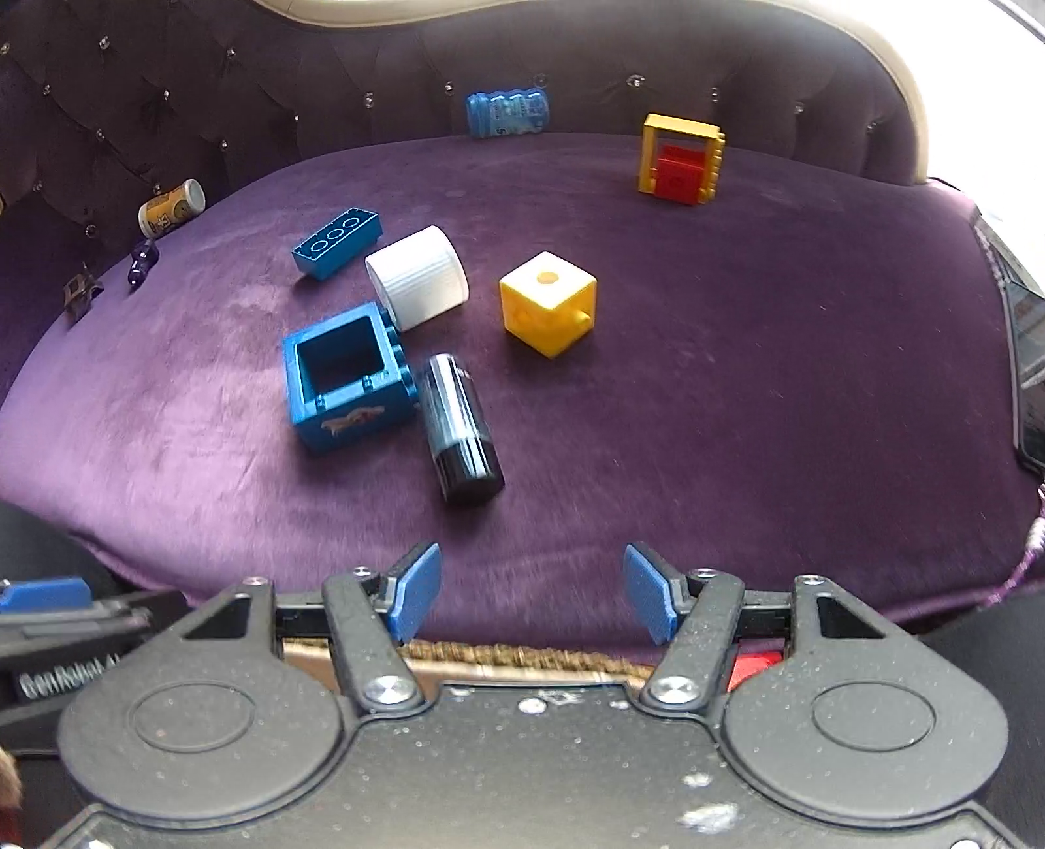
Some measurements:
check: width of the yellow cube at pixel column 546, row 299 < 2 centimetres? no
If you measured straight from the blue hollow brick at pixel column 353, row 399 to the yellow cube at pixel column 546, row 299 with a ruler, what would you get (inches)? about 4.1 inches
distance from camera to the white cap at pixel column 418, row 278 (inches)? about 9.6 inches
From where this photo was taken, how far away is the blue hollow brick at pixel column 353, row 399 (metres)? about 0.212 metres
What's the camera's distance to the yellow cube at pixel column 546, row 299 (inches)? about 9.1 inches
